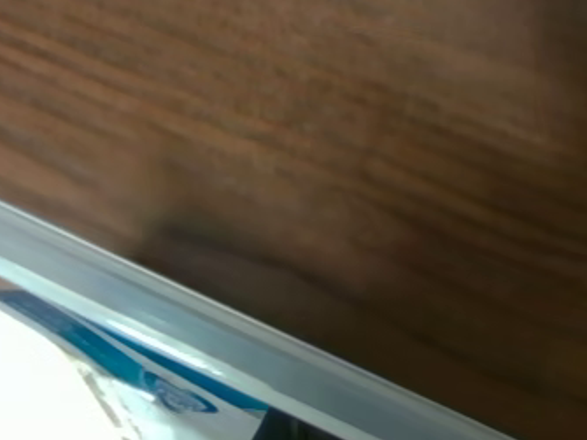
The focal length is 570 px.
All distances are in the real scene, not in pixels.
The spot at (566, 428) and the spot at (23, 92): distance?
My estimate is 177 millimetres.
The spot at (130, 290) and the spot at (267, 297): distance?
My estimate is 37 millimetres.
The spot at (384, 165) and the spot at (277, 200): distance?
My estimate is 31 millimetres.
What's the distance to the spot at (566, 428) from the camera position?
Roughly 147 millimetres.
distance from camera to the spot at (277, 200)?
Roughly 158 millimetres from the viewpoint.
